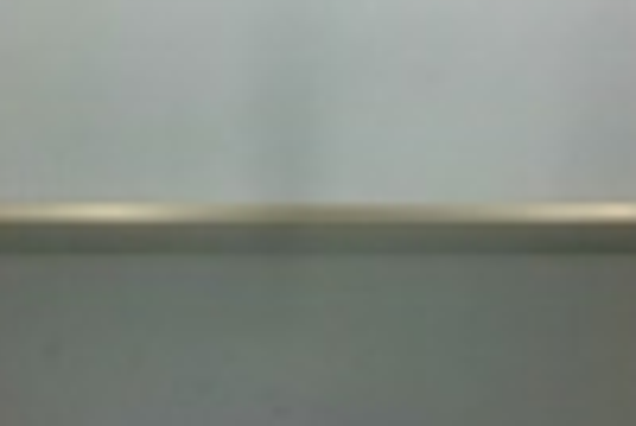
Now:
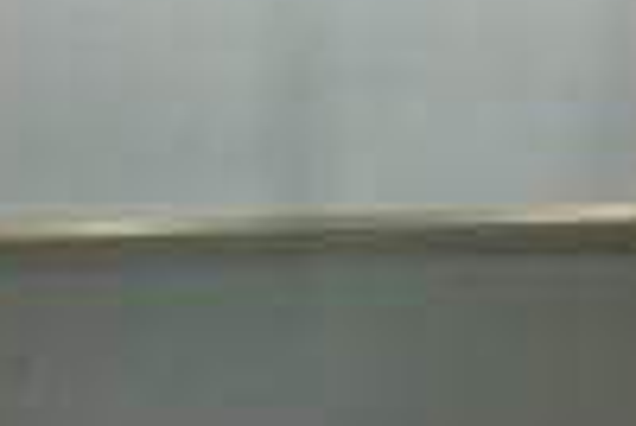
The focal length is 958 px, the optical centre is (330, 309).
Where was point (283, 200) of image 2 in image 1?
[326, 190]
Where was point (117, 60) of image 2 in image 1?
[167, 43]
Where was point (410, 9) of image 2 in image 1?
[466, 0]
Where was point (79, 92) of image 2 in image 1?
[127, 74]
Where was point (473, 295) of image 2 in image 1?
[512, 292]
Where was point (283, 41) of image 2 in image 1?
[335, 29]
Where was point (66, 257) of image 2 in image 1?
[104, 240]
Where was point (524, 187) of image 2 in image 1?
[571, 184]
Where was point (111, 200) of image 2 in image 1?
[153, 184]
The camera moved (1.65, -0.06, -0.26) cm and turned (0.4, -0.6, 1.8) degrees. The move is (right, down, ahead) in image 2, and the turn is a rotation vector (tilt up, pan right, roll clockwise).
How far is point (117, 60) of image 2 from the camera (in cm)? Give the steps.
Same point in image 1: (167, 43)
Lens distortion: small
Without the rotation = (167, 43) rotated by (-0.4, 0.6, -1.8) degrees = (169, 56)
Parallax in x = 169 - 117 = 52 px
Pixels from centre = 169 - 330 = -161 px
Depth = (focal length · move right - pixels from centre · move ahead) / parallax = (958 · 1.65 - (-161) · (-0.26)) / 52 = (1580.7 - 41.86) / 52 = 1538.84 / 52 = 29.6 cm
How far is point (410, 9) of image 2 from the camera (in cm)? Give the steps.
Same point in image 1: (466, 0)
Lens distortion: small
Without the rotation = (466, 0) rotated by (-0.4, 0.6, -1.8) degrees = (466, 3)
Parallax in x = 466 - 410 = 56 px
Pixels from centre = 466 - 330 = 136 px
Depth = (focal length · move right - pixels from centre · move ahead) / parallax = (958 · 1.65 - 136 · (-0.26)) / 56 = (1580.7 - (-35.36)) / 56 = 1616.06 / 56 = 28.9 cm
